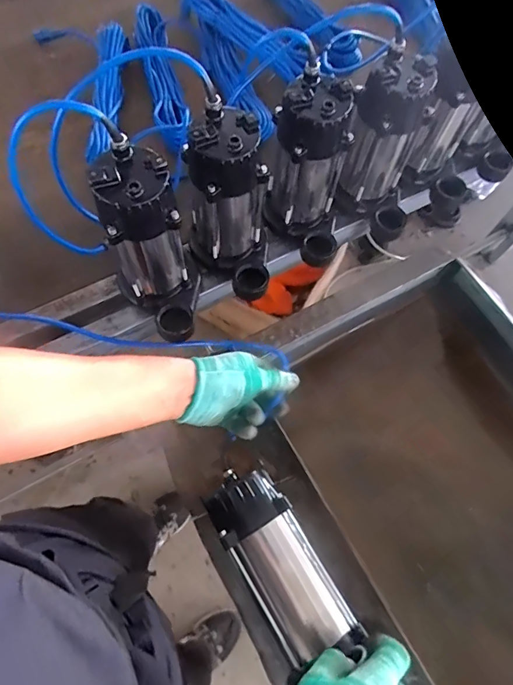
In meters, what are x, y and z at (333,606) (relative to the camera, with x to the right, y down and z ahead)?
(0.082, 0.279, 0.460)

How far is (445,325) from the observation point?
80.8cm

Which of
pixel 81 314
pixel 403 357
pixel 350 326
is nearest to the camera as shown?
pixel 81 314

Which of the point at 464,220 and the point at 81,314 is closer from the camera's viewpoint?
the point at 81,314

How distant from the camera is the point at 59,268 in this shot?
2.267 feet

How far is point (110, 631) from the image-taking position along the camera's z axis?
32.7cm

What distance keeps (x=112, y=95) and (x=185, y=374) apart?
564mm

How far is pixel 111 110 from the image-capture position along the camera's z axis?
29.82 inches

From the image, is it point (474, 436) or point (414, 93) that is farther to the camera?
point (474, 436)

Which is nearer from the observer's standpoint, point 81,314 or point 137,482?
point 81,314

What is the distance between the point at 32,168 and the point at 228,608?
3.783 feet

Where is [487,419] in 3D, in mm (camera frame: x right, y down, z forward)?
(412, 138, 776)

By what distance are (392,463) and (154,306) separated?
527mm

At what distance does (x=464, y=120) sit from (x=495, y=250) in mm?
1033

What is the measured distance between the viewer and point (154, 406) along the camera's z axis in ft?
1.399

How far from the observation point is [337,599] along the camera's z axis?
46.4cm

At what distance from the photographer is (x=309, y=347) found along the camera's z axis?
745 millimetres

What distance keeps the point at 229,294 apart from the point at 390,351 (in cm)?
34.3

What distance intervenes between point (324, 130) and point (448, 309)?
0.427m

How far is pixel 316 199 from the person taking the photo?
682 mm

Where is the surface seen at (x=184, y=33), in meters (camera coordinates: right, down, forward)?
(-0.159, -0.680, 0.960)

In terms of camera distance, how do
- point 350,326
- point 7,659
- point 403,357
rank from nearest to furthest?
point 7,659
point 350,326
point 403,357

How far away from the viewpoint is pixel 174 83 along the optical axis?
0.830m
